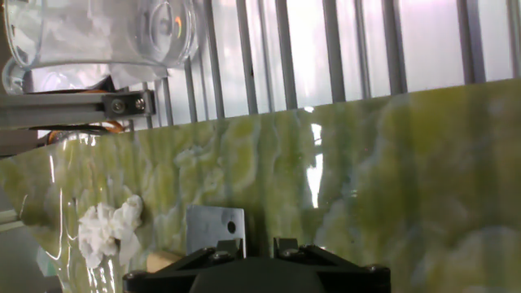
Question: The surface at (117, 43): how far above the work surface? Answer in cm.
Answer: 3.8 cm

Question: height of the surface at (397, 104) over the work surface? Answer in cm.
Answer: 0.0 cm

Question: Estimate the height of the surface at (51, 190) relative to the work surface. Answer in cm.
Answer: 1.8 cm

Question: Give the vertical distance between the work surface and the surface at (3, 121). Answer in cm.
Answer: 12.8 cm

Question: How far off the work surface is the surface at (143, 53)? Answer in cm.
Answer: 2.1 cm

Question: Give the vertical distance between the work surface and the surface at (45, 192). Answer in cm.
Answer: 2.5 cm

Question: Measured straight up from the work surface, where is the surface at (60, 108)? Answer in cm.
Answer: 7.8 cm

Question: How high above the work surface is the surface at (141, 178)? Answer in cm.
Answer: 0.0 cm

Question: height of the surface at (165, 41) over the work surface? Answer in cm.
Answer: 1.6 cm

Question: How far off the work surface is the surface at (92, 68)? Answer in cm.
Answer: 1.6 cm

